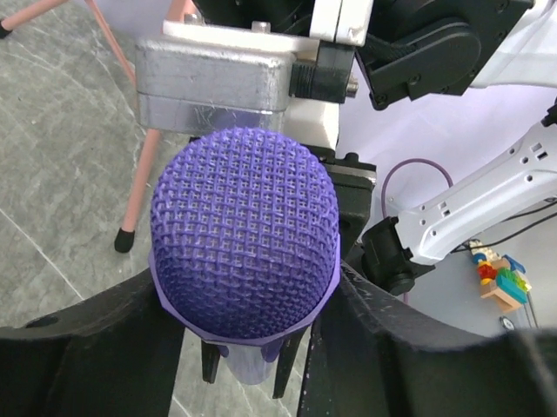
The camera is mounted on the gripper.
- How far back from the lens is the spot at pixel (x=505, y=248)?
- 96.4 centimeters
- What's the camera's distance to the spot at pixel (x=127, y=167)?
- 48.8 centimeters
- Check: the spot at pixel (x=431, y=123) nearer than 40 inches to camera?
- Yes
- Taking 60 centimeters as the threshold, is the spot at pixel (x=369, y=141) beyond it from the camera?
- Yes
